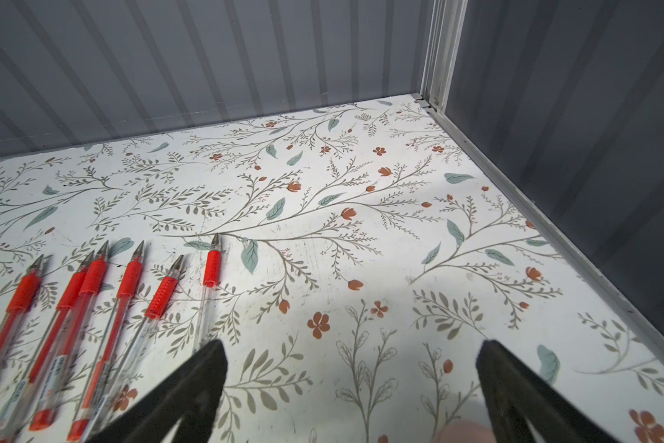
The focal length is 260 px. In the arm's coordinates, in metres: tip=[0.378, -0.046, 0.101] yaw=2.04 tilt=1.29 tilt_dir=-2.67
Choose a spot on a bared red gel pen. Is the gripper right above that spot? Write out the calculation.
Bared red gel pen: at (85, 296)
Going straight down, the gripper lands at: (359, 415)
Gap right in the picture ≈ -0.217 m
Gap up in the picture ≈ 0.067 m
Picture right, in the arm's axes = (cos(yaw), sin(yaw)) = (cos(2.04), sin(2.04)) = (-0.452, 0.892)
Picture up, in the arm's axes = (-sin(yaw), cos(yaw)) = (-0.892, -0.452)
Move = gap right × picture right + gap up × picture up = -0.217 × (-0.452, 0.892) + 0.067 × (-0.892, -0.452) = (0.038, -0.224) m
Target = tip + move = (0.378, -0.046) + (0.038, -0.224) = (0.416, -0.270) m
Length of the move = √(0.038² + (-0.224)²) = 0.227 m
Lined up (within 0.02 m)? 0.227 ≥ 0.02, so no
